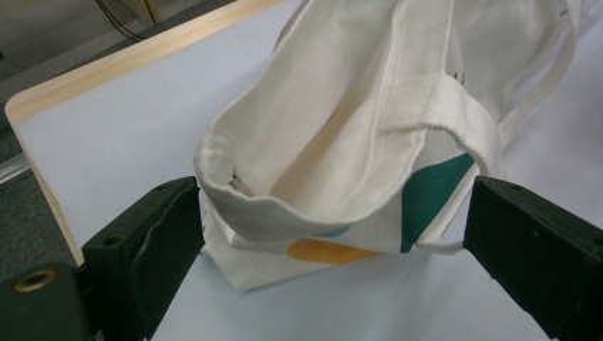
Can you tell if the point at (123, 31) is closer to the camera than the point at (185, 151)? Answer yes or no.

no

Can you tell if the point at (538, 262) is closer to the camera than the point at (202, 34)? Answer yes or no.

yes

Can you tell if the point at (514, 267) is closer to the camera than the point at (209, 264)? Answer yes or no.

yes

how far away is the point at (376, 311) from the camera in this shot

258 millimeters

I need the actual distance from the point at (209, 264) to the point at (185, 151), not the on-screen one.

127 millimeters

